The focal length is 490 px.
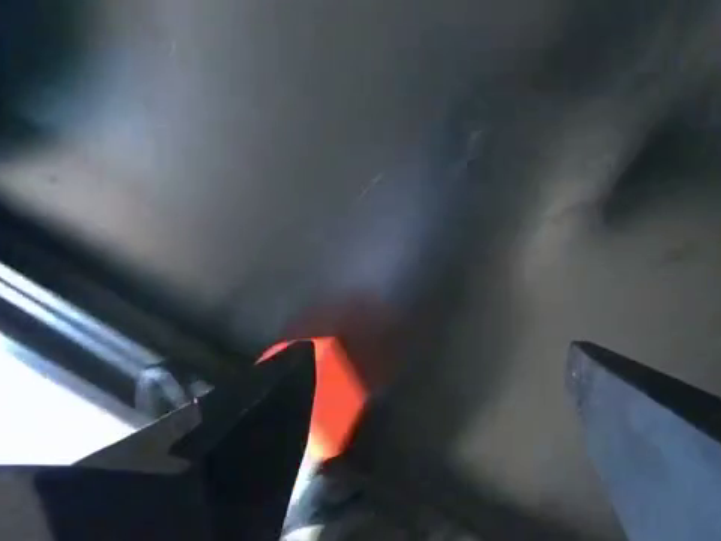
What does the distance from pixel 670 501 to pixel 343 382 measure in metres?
0.113

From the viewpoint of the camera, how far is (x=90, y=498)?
1.64 inches

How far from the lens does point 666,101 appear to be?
95 mm

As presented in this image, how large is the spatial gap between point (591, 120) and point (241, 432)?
9.3 cm

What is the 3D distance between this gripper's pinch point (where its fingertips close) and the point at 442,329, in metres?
0.038

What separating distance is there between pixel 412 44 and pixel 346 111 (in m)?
0.023

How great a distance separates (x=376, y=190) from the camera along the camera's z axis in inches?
5.11

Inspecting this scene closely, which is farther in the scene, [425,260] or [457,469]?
[457,469]

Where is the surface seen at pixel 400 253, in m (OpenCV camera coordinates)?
(0.011, -0.005, 0.137)

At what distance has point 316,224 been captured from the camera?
14.3 cm

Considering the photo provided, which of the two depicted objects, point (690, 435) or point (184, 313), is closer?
point (690, 435)

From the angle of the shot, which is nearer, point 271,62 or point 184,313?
point 271,62

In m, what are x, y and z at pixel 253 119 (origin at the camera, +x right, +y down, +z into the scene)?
(-0.028, -0.040, 0.132)

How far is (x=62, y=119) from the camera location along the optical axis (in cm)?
15.9

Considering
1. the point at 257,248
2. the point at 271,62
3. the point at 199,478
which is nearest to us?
the point at 199,478

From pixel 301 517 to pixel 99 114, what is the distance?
16.2cm

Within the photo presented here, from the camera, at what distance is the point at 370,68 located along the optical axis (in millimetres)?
115

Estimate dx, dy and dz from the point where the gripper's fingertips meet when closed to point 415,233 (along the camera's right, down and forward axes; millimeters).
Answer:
(-4, -30, 24)

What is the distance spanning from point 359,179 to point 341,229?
0.017 m

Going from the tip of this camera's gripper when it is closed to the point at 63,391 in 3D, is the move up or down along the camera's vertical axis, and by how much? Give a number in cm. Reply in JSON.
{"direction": "down", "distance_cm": 2.6}

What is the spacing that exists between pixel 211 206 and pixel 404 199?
0.205ft

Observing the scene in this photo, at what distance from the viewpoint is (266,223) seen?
0.149 meters

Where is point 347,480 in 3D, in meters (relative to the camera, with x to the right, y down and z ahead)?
(-0.005, 0.085, 0.196)

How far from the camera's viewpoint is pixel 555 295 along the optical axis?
12.6 cm

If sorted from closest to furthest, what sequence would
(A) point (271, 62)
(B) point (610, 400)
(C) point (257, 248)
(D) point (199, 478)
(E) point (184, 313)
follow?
(D) point (199, 478) → (B) point (610, 400) → (A) point (271, 62) → (C) point (257, 248) → (E) point (184, 313)

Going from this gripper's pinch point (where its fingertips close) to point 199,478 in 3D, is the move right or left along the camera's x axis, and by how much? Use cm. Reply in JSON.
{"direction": "left", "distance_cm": 3.8}

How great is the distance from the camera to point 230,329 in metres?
0.182
